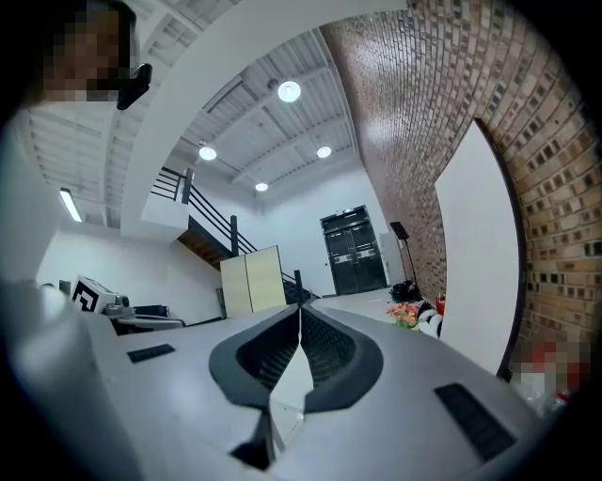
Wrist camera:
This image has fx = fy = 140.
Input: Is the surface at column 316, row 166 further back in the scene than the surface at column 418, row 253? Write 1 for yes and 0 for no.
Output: 1
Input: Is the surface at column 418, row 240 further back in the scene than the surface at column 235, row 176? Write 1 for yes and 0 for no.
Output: 0
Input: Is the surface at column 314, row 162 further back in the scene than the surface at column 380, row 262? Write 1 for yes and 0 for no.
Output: 1
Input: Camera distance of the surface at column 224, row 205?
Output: around 17.3 feet
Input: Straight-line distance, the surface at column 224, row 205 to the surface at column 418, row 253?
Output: around 20.9 feet
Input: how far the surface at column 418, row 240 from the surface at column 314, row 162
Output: around 18.7 feet
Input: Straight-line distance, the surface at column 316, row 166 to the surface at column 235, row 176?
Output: around 12.4 feet
